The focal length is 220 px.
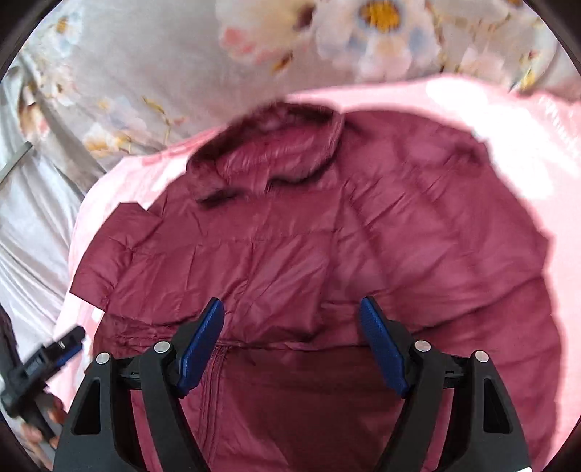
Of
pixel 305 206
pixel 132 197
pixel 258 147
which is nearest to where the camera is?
pixel 305 206

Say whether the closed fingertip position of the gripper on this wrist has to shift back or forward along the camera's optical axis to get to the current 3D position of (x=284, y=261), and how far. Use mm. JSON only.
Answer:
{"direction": "forward", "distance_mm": 50}

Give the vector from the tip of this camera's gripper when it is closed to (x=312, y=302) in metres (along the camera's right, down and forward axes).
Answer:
(0.013, 0.003, 0.017)

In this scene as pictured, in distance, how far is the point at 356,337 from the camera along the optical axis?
0.391 ft

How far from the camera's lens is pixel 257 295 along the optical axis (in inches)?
6.72

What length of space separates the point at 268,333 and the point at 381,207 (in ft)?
0.42

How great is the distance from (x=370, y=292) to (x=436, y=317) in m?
0.05

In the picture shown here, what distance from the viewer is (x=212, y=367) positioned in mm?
143

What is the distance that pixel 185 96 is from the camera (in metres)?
0.35

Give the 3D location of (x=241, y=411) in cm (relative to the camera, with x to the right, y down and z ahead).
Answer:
(-3.3, 11.1, 11.5)

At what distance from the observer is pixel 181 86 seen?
0.32 meters

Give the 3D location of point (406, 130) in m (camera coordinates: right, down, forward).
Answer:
(0.117, -0.115, 0.186)

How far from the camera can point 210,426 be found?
112mm

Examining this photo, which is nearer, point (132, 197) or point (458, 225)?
point (458, 225)

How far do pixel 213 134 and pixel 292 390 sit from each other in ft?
1.63

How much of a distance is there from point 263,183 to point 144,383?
0.23m

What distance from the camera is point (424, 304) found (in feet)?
0.37

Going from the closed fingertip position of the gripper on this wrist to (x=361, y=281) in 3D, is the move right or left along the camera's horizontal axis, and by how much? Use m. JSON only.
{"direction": "right", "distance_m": 0.045}

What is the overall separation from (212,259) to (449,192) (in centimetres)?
22.6

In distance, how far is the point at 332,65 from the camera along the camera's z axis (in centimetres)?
29.9

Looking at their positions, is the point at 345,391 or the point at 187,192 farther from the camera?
the point at 187,192

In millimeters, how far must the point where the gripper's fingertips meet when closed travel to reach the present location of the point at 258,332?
41

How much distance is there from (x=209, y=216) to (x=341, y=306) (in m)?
0.20

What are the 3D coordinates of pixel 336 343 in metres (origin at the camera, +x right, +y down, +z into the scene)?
(0.026, 0.059, 0.123)

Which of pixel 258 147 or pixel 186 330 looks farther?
pixel 258 147

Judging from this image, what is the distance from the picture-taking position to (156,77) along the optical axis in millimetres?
288

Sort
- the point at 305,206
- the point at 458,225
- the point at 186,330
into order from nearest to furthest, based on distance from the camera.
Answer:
the point at 186,330, the point at 458,225, the point at 305,206
